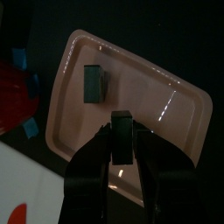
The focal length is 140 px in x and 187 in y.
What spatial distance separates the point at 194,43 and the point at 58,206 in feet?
0.921

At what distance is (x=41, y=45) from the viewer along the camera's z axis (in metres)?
0.217

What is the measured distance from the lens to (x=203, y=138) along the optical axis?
0.598ft

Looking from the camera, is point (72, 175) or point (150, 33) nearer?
point (72, 175)

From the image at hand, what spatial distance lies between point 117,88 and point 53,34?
0.391ft

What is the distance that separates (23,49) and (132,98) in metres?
0.188

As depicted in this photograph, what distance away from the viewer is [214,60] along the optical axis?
0.594ft

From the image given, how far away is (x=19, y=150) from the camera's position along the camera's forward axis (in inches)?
9.29

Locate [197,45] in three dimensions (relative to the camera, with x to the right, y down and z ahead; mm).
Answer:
(114, -68, 183)

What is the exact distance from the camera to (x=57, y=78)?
0.679 feet

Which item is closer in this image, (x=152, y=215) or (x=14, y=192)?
(x=152, y=215)

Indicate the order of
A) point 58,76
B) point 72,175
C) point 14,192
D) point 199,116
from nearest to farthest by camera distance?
1. point 72,175
2. point 199,116
3. point 58,76
4. point 14,192

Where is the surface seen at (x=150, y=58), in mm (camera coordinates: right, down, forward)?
(54, -56, 193)

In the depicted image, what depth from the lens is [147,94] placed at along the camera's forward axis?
7.75 inches

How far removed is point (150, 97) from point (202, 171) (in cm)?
10.9

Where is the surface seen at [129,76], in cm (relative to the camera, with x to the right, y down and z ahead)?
(2.5, -3.9, 19.9)

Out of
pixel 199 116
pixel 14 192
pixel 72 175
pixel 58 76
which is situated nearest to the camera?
pixel 72 175

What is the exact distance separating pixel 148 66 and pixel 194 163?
4.62 inches

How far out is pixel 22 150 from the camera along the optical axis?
0.235m

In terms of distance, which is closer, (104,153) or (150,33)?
(104,153)

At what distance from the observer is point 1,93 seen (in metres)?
0.151

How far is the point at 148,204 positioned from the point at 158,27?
16.9cm

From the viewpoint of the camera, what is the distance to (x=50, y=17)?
0.693 feet
